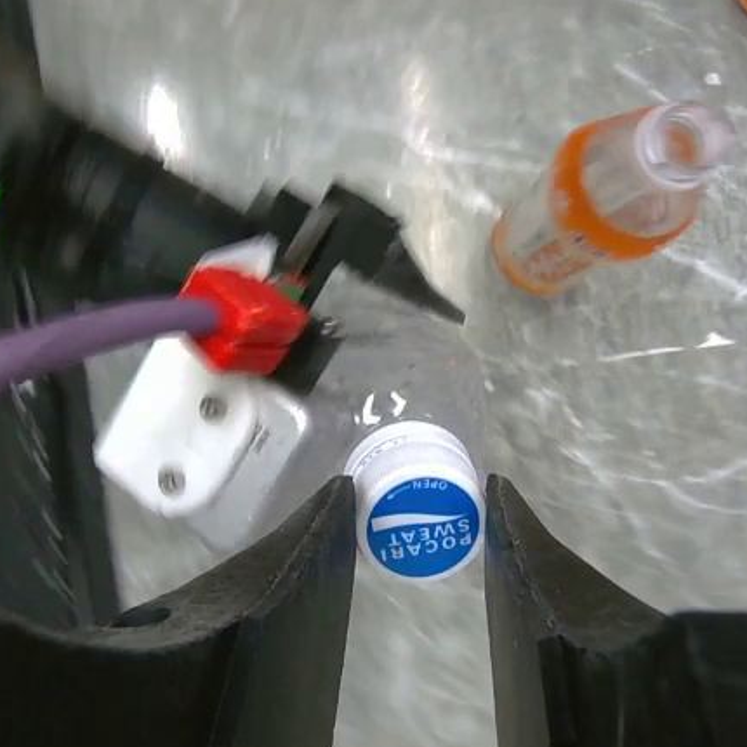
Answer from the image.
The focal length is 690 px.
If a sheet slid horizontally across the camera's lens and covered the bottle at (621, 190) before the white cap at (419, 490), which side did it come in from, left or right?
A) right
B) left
A)
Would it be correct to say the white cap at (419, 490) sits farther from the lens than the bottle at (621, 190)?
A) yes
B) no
B)
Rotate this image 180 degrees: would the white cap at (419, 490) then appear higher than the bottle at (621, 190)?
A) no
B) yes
B)
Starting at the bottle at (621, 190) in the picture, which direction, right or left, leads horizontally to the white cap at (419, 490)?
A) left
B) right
A)
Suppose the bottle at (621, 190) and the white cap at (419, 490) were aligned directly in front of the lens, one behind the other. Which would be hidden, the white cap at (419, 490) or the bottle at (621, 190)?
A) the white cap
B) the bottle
B)
